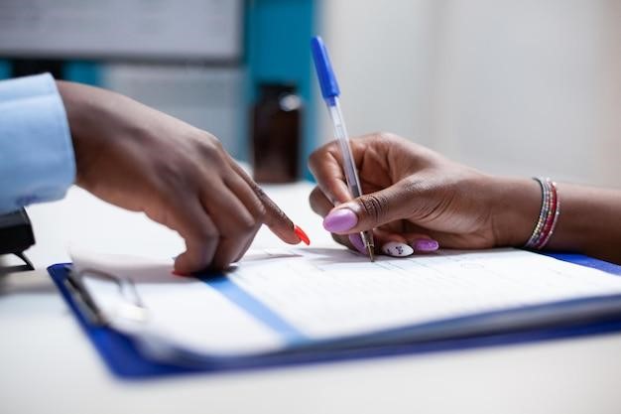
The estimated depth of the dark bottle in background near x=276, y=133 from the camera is 102.1 cm.
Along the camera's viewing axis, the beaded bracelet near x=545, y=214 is 66.2 cm out.
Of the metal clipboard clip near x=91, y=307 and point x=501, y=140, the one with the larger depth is point x=501, y=140.
